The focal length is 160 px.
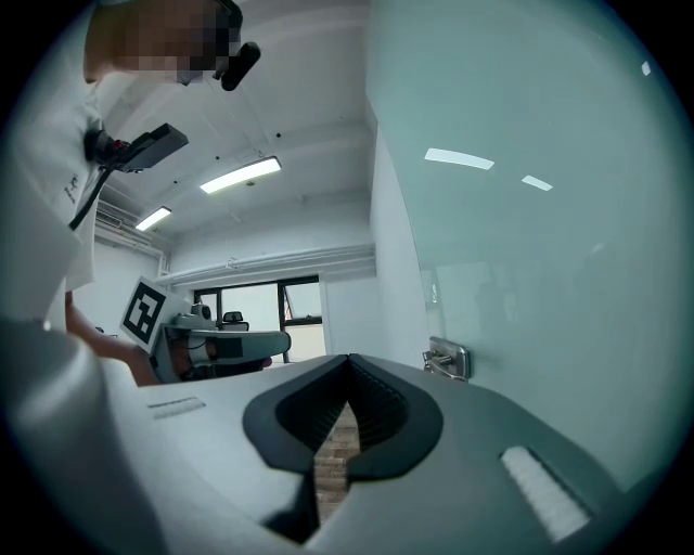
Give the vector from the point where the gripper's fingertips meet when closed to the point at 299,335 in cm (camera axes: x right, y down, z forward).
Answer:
(-89.9, 106.5, 269.1)

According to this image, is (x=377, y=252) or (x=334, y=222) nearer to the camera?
(x=377, y=252)

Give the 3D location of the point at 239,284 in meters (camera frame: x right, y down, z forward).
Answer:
(-2.234, 0.210, 2.930)

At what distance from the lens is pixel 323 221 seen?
2841 mm

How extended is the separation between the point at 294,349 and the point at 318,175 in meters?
3.079

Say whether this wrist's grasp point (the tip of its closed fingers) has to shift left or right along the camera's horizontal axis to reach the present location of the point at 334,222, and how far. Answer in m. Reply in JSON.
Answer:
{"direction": "left", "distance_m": 0.261}

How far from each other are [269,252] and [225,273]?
1.104 m

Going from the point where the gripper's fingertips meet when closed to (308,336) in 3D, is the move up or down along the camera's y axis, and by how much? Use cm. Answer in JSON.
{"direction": "down", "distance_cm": 107.1}

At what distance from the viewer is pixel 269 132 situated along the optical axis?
1.604m

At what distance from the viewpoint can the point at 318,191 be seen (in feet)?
9.143

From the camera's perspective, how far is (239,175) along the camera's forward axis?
5.400ft

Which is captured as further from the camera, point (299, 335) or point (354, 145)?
point (299, 335)

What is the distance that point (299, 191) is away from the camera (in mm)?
2718

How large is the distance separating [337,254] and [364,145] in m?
1.695

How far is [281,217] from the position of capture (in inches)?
115.58

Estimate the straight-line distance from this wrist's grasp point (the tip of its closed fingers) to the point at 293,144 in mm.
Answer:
2654

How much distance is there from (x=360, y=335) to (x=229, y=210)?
345.0cm

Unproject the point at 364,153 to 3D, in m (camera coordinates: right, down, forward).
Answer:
(0.228, -1.807, 2.107)

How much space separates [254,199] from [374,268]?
2605 mm

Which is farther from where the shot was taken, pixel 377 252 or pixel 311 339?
pixel 311 339

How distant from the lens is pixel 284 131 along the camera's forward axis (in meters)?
1.635

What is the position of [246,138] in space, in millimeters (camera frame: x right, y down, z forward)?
(-1378, -1825, 1588)

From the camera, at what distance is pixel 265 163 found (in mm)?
1580

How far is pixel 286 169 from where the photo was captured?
222.9 cm

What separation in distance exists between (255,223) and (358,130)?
252.0 cm
